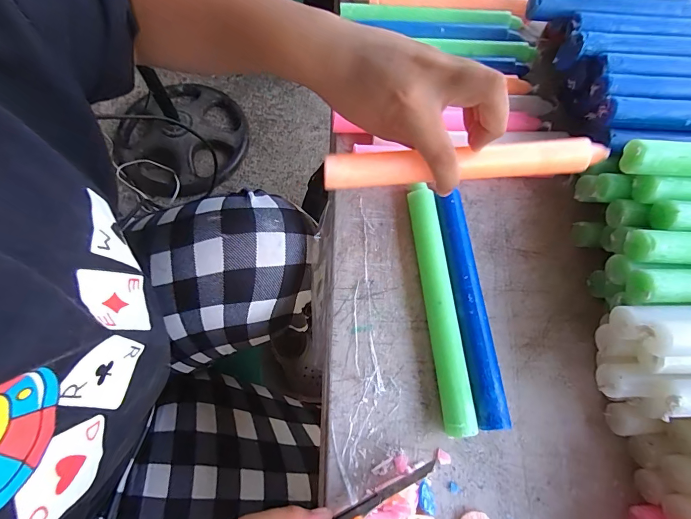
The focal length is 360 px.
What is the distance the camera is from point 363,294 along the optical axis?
309mm

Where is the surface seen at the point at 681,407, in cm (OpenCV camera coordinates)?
(20.3, 8.9, 22.0)

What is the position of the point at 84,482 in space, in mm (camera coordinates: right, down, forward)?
(-172, 147, 237)

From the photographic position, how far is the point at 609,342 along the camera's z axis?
260mm

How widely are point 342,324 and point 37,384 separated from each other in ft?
0.645

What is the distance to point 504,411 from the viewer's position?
0.262 metres

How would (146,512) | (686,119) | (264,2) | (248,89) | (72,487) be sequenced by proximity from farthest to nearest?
(248,89) > (146,512) > (686,119) > (264,2) > (72,487)

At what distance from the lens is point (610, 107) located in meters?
0.296

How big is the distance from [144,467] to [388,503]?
0.300m

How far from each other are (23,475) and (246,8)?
0.320m

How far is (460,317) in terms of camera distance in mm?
288

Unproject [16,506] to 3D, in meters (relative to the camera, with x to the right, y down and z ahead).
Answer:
(-0.172, 0.129, 0.188)

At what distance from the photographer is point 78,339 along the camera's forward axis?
0.664 feet

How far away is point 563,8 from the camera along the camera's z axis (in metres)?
0.331

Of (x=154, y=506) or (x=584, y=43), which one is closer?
(x=584, y=43)

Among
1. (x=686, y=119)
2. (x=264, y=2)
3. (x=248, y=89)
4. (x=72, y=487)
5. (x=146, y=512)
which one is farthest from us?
(x=248, y=89)

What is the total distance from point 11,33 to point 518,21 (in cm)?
44.8

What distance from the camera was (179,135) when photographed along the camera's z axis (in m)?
1.104

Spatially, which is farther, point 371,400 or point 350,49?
point 371,400

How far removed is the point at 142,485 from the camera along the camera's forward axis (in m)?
0.392

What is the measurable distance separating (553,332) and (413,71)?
9.29 inches

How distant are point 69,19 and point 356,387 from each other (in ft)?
1.038
